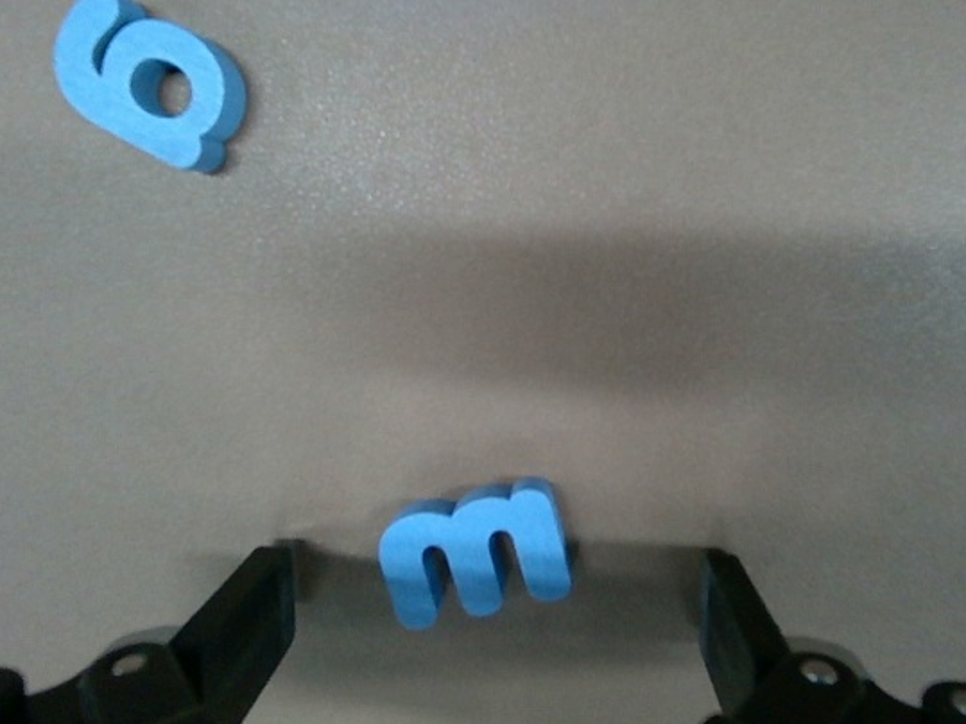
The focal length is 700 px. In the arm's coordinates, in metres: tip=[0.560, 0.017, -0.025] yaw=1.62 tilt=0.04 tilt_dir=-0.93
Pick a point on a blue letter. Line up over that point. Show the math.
Blue letter: at (479, 551)
Spot straight below the gripper: (498, 585)
Error right in the picture ≈ -0.001 m
Error up in the picture ≈ 0.020 m
Picture right, in the arm's axes = (cos(yaw), sin(yaw)) = (cos(1.62), sin(1.62)) = (-0.049, 0.999)
Picture up, in the arm's axes = (-sin(yaw), cos(yaw)) = (-0.999, -0.049)
Move = error right × picture right + error up × picture up = -0.001 × (-0.049, 0.999) + 0.020 × (-0.999, -0.049) = (-0.020, -0.002) m
New position = tip + move = (0.560, 0.017) + (-0.020, -0.002) = (0.540, 0.015) m
Length of the move = √((-0.020)² + (-0.002)²) = 0.02010 m
Lined up before the move (within 0.02 m)? 0.02010 ≥ 0.02, so no
